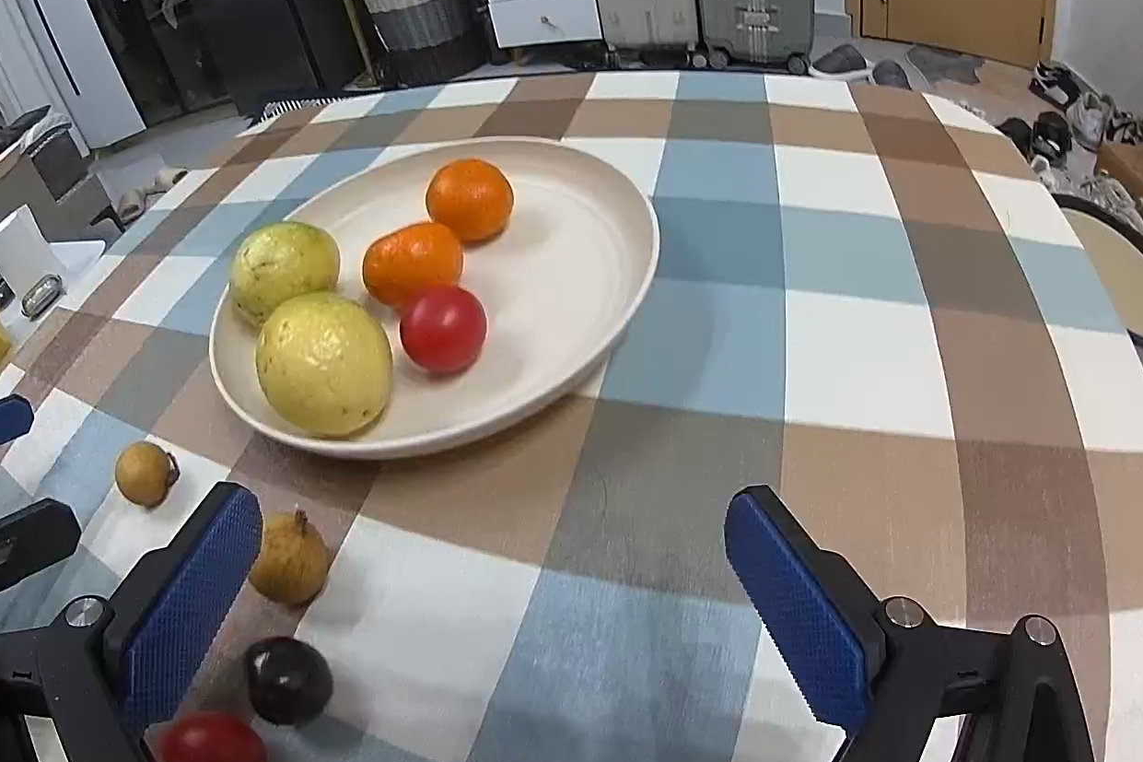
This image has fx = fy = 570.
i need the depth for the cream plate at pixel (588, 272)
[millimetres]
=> 246 millimetres
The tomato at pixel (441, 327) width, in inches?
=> 1.4 inches
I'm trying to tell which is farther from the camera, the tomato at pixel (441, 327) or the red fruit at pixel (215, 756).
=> the tomato
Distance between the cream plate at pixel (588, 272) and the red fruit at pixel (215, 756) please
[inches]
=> 9.1 inches
